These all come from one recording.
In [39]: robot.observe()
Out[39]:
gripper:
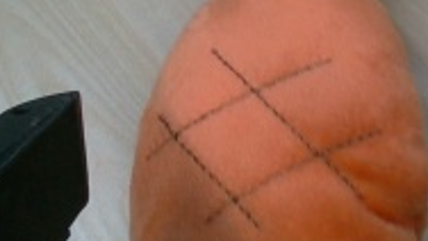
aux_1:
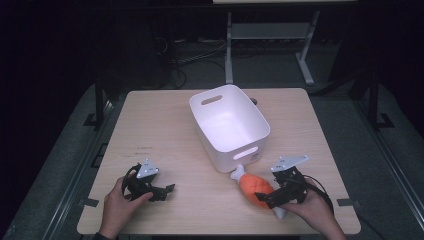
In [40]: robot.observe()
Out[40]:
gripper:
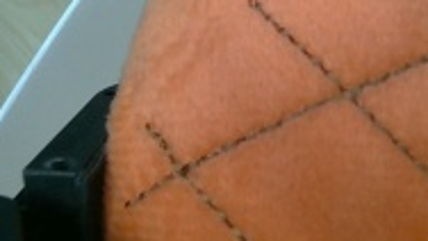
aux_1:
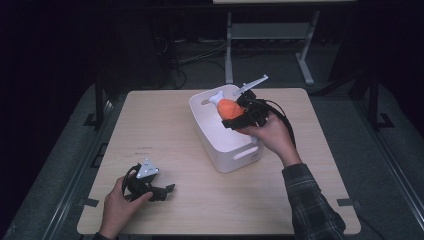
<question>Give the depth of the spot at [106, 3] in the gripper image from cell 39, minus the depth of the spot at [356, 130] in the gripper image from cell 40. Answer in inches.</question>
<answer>5.3 inches</answer>
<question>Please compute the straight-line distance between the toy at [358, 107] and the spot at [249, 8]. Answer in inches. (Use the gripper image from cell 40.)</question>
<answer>0.7 inches</answer>
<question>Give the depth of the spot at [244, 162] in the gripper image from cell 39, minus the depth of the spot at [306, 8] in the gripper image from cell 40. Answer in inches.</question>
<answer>2.0 inches</answer>
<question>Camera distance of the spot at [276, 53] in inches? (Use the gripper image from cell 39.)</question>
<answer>4.6 inches</answer>
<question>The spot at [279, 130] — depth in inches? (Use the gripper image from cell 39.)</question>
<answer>4.3 inches</answer>
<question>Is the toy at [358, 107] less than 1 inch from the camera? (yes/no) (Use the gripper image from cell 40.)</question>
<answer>no</answer>
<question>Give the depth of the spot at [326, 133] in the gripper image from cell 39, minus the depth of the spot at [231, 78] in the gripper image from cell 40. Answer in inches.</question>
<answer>1.8 inches</answer>
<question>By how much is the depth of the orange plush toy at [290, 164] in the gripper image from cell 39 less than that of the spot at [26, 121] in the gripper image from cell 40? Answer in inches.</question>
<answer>1.8 inches</answer>
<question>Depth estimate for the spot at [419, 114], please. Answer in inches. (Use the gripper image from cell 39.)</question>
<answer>4.6 inches</answer>
